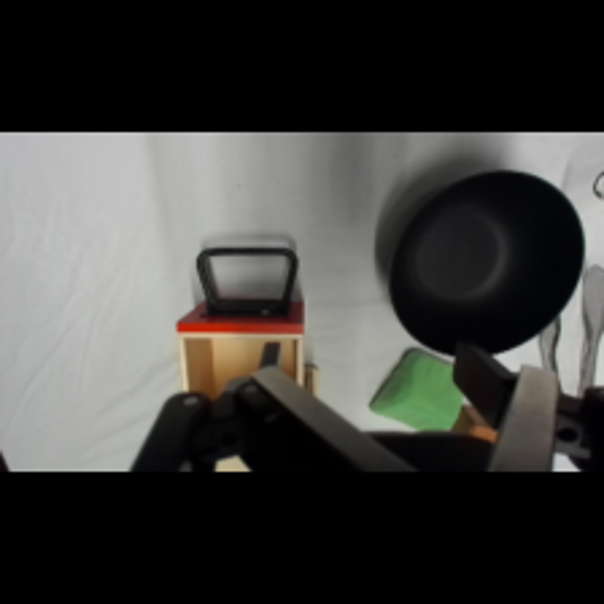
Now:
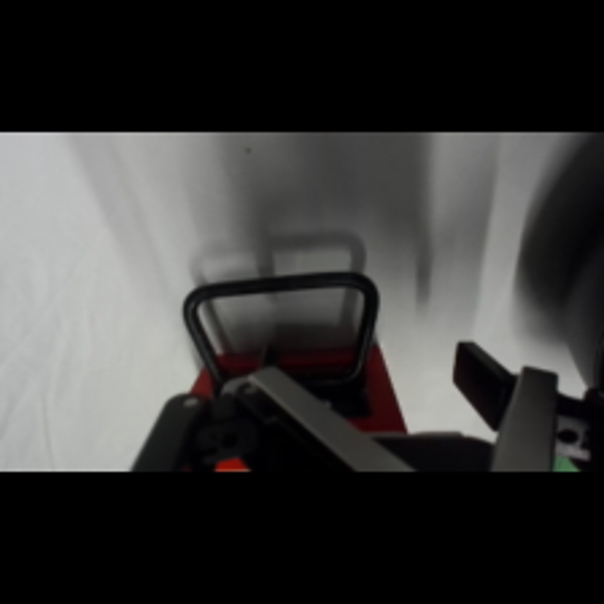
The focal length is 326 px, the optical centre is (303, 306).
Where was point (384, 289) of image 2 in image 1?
[305, 260]
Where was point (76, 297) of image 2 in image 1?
[131, 254]
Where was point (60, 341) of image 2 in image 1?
[114, 282]
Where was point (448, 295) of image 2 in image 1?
[340, 266]
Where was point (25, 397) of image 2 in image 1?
[79, 322]
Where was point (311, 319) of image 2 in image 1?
[265, 276]
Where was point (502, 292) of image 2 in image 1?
[368, 266]
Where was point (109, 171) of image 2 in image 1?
[166, 186]
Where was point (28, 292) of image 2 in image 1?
[103, 249]
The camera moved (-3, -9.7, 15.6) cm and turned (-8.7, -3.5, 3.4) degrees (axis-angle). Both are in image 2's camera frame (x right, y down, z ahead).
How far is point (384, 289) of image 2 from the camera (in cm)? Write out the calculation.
Match in image 1: (305, 260)
Lens distortion: small
With the camera's turn undone = (305, 260) rotated by (8.7, 3.5, -3.4) degrees = (321, 207)
Parallax in y = 207 - 289 = -82 px
Pixels from centre = 207 - 306 = -99 px
Depth = (focal length * move down - pixels from centre * move ahead) / parallax = (326 * (-9.7) - (-99) * 15.6) / (-82) = (-3162.2 - (-1544.4)) / (-82) = -1617.8 / (-82) = 19.7 cm
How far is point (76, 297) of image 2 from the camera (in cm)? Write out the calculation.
Match in image 1: (131, 254)
Lens distortion: small
With the camera's turn undone = (131, 254) rotated by (8.7, 3.5, -3.4) degrees = (146, 214)
Parallax in y = 214 - 297 = -83 px
Pixels from centre = 214 - 306 = -92 px
Depth = (focal length * move down - pixels from centre * move ahead) / parallax = (326 * (-9.7) - (-92) * 15.6) / (-83) = (-3162.2 - (-1435.2)) / (-83) = -1727 / (-83) = 20.8 cm
